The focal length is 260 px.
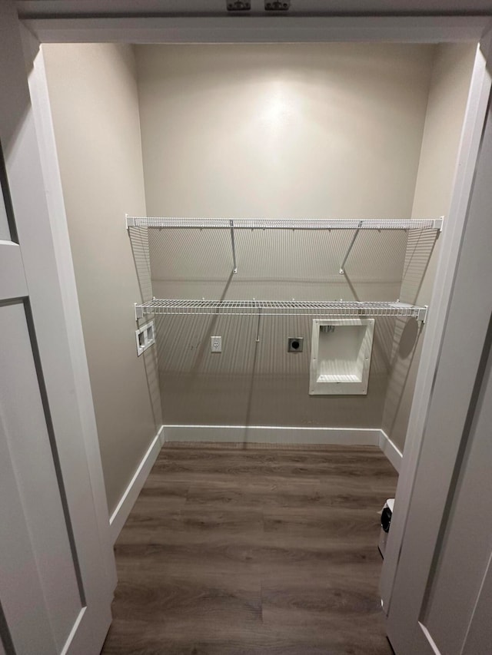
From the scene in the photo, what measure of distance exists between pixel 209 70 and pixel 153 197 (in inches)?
29.4

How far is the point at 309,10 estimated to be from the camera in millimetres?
554

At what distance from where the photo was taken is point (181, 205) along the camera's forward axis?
1609mm

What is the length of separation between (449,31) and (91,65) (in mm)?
1290

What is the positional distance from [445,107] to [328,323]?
131cm

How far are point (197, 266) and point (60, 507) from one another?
1.36m

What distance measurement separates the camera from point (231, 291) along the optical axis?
1.75m

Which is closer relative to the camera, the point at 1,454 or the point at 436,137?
the point at 1,454

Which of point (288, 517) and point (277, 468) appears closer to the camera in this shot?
point (288, 517)

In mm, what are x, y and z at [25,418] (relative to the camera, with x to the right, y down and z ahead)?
(-531, 219, 617)

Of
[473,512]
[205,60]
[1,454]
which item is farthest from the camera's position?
[205,60]

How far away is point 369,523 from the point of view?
4.66 ft

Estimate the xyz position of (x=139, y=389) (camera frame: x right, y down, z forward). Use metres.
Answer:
(-0.66, 0.39, 1.59)

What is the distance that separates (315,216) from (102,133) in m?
1.20

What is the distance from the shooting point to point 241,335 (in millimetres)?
1843

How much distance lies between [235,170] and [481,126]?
1.24 meters

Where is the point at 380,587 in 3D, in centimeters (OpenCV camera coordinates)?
(57, 110, 108)

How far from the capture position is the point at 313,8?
0.55m

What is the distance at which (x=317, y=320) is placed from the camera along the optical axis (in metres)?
1.80

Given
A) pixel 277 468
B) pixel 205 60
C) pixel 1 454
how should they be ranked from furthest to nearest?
pixel 277 468 → pixel 205 60 → pixel 1 454

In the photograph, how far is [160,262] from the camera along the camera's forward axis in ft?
5.59

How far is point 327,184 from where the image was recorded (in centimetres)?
158

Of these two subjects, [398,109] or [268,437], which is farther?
[268,437]
